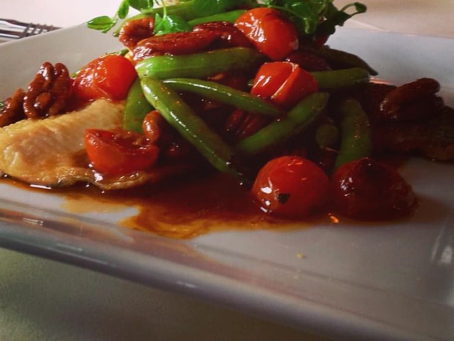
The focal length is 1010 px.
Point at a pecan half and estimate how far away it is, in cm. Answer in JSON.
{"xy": [48, 91], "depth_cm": 35.8}
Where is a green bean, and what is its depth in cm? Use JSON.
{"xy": [199, 63], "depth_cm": 35.0}
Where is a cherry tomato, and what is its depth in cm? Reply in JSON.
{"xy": [371, 191], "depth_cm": 29.5}
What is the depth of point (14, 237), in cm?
26.3
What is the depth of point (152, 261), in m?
0.253
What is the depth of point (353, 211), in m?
0.297
